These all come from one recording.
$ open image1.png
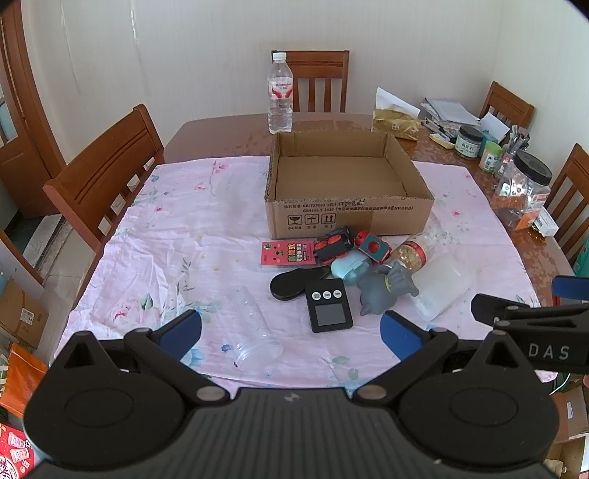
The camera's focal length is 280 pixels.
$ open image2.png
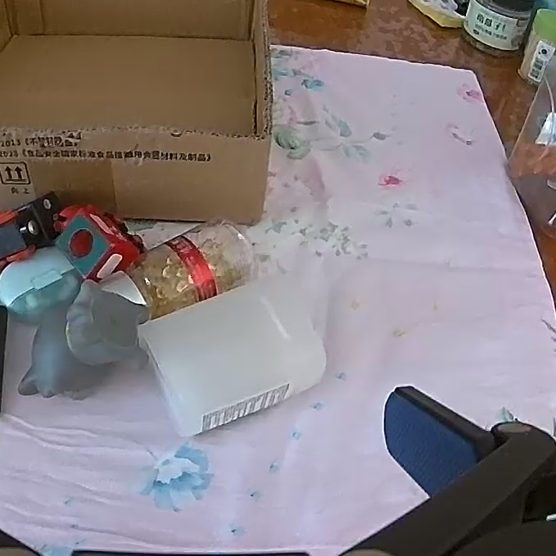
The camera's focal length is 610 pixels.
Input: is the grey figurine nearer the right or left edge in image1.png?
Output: right
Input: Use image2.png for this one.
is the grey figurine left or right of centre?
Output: left
